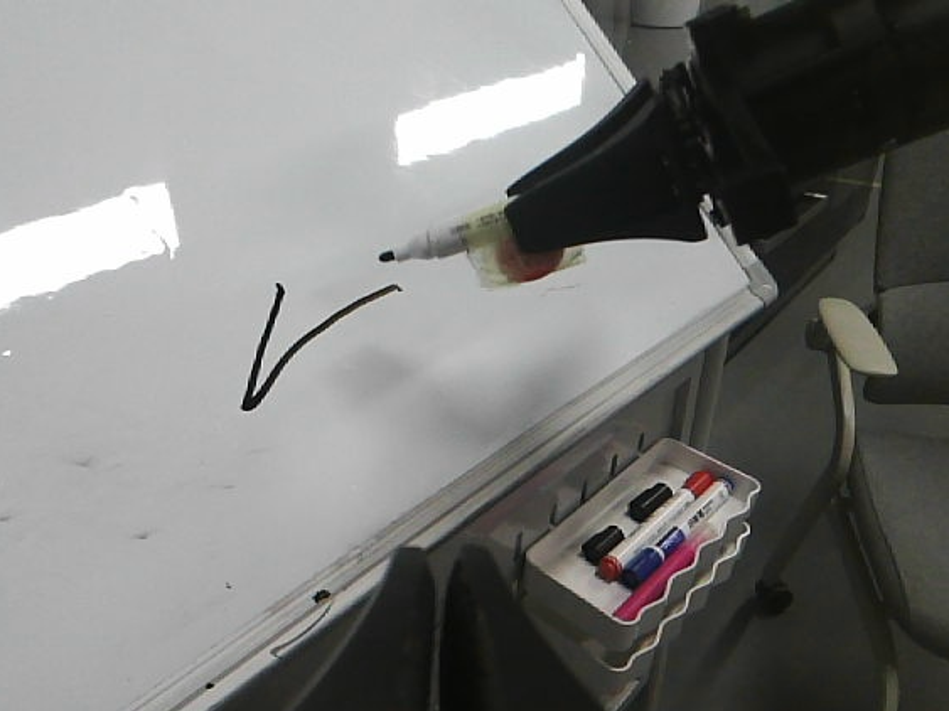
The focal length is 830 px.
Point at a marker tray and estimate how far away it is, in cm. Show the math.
Position in the image: (568, 602)
Edge pixels: (579, 508), (698, 607)
Span in pixels = √((698 - 579)² + (607 - 508)²) = 155 px
Physical span ≈ 11.2 cm
Distance from the camera = focal length · physical span / span in pixels = 830 · 11.2 / 155 = 60.0 cm
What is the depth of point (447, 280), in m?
0.44
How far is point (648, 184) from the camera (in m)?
0.31
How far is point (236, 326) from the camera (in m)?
0.36
